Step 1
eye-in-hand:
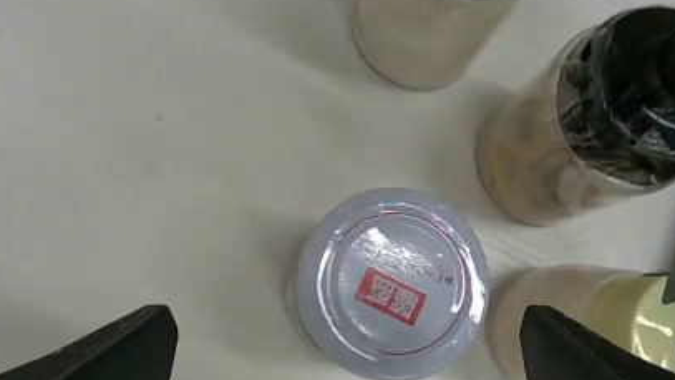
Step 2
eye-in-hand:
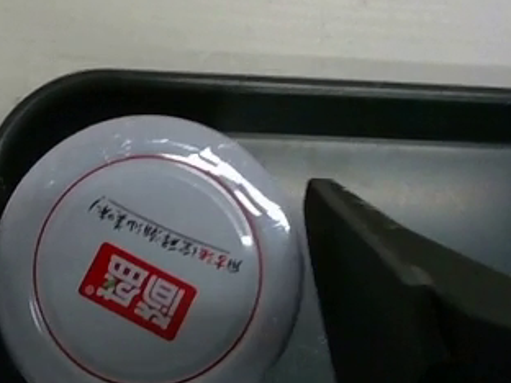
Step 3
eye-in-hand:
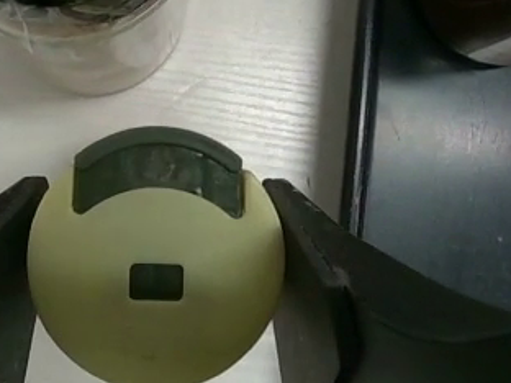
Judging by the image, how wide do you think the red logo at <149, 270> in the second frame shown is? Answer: 11 mm wide.
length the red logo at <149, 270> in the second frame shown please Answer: 21 mm or so.
